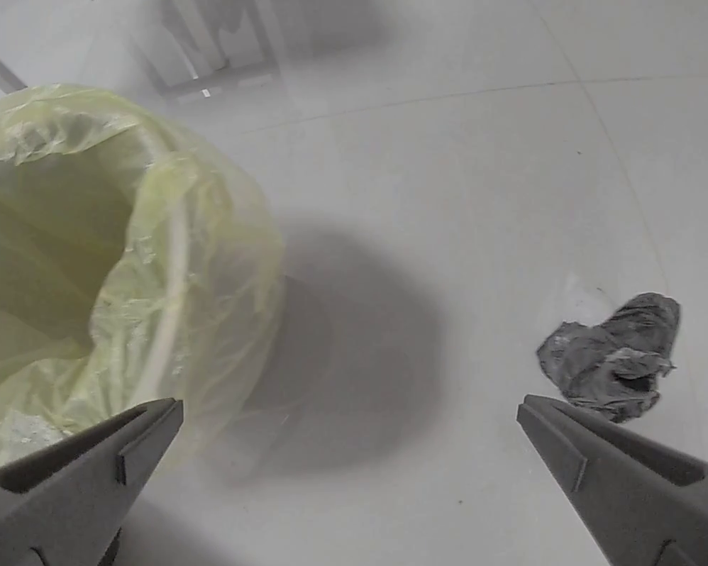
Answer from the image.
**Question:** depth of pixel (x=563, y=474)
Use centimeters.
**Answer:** Depth: 7.9 cm.

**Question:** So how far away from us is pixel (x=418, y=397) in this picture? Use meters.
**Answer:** Roughly 0.361 m from the viewpoint.

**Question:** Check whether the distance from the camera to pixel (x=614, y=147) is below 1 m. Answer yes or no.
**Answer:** yes

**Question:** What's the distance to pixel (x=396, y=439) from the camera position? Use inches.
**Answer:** Approximately 14.0 in.

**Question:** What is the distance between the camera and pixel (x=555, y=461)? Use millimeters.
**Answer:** It's roughly 83 mm from the lens.

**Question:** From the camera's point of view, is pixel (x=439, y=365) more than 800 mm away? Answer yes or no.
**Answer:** no

